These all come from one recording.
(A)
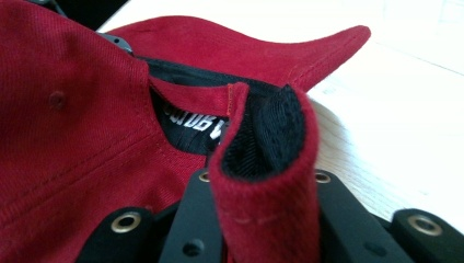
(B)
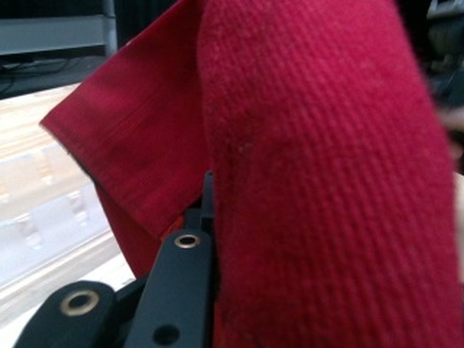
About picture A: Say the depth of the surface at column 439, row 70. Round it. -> ~0.19m
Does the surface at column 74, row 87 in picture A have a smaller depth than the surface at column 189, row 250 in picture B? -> no
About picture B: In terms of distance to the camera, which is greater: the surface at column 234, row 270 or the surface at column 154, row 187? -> the surface at column 154, row 187
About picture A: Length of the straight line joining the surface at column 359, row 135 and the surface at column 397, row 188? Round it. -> ~0.05m
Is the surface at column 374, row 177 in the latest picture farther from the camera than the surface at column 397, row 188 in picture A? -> no
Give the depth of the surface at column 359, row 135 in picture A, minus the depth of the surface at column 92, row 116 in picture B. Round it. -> 0.05m
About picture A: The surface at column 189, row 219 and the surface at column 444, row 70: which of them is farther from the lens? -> the surface at column 444, row 70
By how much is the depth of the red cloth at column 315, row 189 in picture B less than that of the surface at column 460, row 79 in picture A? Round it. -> 0.12m
